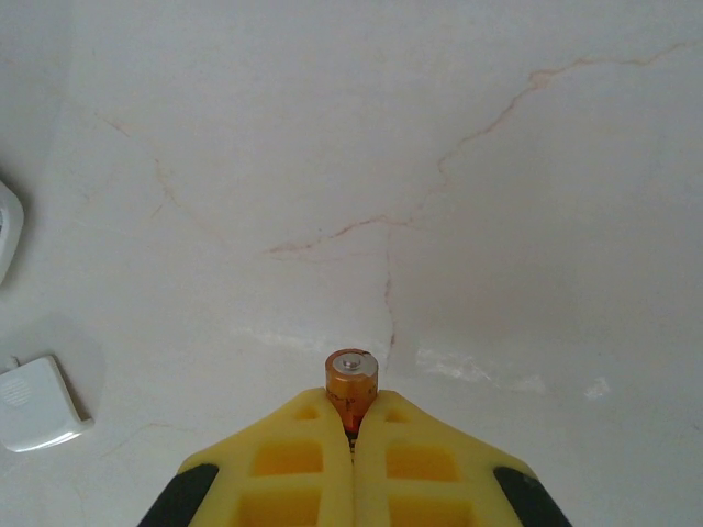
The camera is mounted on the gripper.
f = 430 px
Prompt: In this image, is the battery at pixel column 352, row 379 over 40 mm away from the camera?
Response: yes

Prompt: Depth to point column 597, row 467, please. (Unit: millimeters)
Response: 117

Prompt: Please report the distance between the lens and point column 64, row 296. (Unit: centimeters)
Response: 15.7

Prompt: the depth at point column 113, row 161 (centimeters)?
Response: 13.6

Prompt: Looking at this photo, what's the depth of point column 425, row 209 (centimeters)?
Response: 11.2

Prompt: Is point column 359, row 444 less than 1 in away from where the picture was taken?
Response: no

